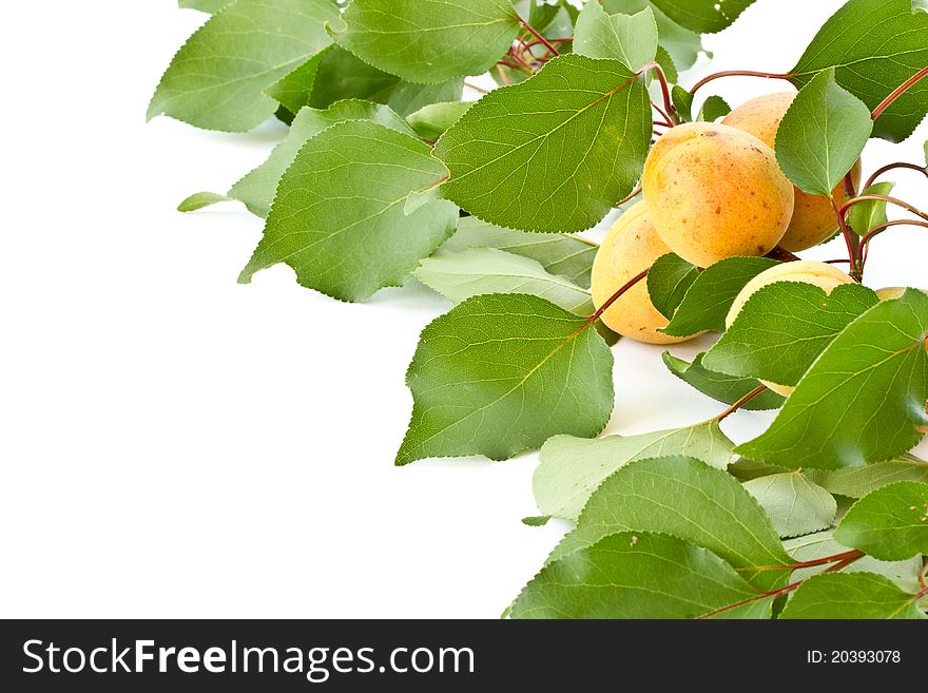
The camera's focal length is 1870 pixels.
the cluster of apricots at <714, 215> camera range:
56.4 cm
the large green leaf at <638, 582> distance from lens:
49.4 cm
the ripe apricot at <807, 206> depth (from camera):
60.0 cm
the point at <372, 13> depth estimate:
65.8 cm
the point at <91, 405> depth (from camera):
64.1 cm
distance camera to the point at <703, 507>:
51.3 cm
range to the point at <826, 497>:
55.8 cm
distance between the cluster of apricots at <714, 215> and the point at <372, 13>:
16.2 cm
